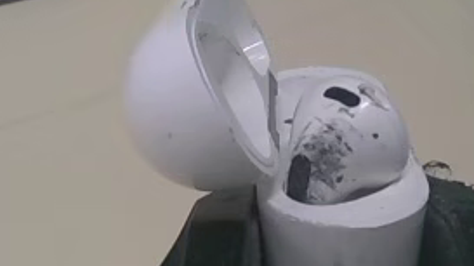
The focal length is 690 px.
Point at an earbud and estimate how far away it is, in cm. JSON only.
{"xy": [349, 136], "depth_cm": 7.6}
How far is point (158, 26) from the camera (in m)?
0.08
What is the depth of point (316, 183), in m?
0.08
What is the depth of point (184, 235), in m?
0.07
